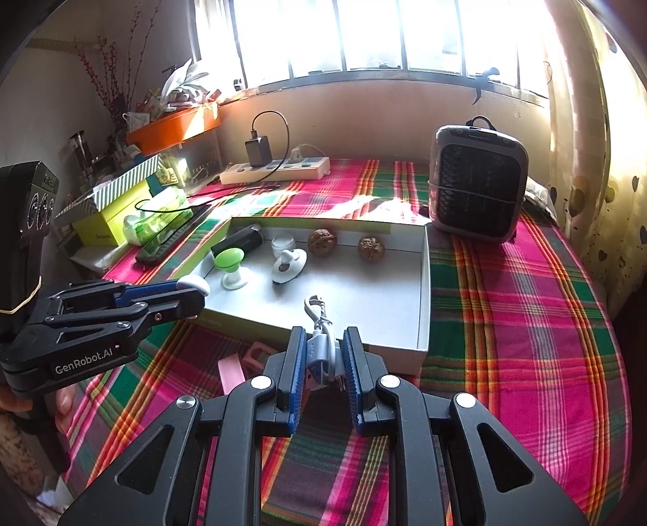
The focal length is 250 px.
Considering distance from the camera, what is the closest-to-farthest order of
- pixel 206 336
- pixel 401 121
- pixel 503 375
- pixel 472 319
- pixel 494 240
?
pixel 503 375, pixel 472 319, pixel 206 336, pixel 494 240, pixel 401 121

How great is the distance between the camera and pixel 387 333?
0.19m

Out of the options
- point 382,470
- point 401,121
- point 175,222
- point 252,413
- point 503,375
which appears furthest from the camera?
point 401,121

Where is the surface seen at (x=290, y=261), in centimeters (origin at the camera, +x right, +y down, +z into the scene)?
(-3.0, -1.0, 23.8)

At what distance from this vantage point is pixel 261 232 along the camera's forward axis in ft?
0.95

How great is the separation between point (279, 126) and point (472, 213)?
1.741 ft

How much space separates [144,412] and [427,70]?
723mm

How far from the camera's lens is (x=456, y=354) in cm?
16.5

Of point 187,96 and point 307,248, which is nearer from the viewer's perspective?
point 307,248

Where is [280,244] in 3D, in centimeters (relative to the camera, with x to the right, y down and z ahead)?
(-4.5, -2.9, 26.8)

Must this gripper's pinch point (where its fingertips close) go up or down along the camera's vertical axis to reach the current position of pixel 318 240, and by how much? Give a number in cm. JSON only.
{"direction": "up", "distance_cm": 6.9}

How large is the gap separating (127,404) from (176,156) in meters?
0.57

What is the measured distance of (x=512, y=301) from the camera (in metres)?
0.19

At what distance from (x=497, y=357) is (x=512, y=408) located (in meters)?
0.05

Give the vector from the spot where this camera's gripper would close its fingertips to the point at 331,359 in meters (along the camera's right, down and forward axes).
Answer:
(0.003, 0.004, -0.019)

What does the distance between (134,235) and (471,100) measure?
73.0 cm

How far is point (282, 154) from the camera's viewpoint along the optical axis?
61.0 cm

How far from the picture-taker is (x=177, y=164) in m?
0.51

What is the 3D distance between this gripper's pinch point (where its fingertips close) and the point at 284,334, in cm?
4.7

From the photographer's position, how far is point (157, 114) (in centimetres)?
41.5

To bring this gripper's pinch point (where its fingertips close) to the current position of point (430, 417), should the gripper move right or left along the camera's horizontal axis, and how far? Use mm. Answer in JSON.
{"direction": "right", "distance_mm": 33}

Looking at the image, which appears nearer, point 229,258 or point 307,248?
point 229,258

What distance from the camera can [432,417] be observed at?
6.2 cm

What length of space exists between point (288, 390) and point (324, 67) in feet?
2.12

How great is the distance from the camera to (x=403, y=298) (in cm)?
21.3

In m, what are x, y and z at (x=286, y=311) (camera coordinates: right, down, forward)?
(-0.032, 0.036, 0.220)
